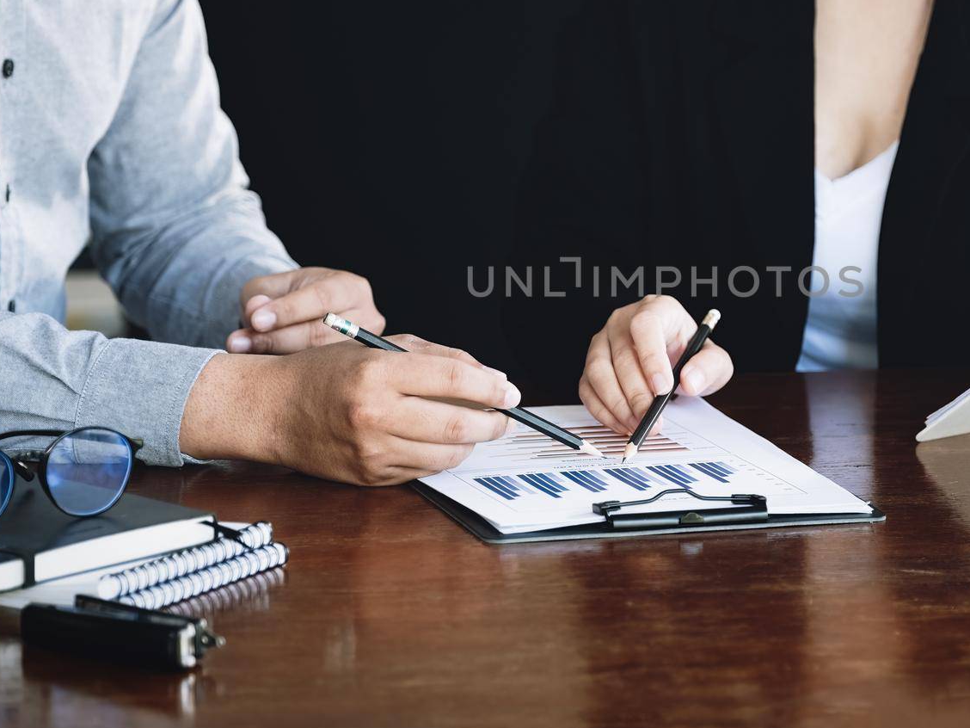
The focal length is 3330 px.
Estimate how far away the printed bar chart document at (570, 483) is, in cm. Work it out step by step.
Edges: (419, 480), (873, 509)
True span ≈ 26.8 cm
Apparent span = √((873 - 419)² + (509 - 480)²) = 455 px
Distance from the camera = focal length · true span / apparent span = 3330 · 26.8 / 455 = 196.1 cm
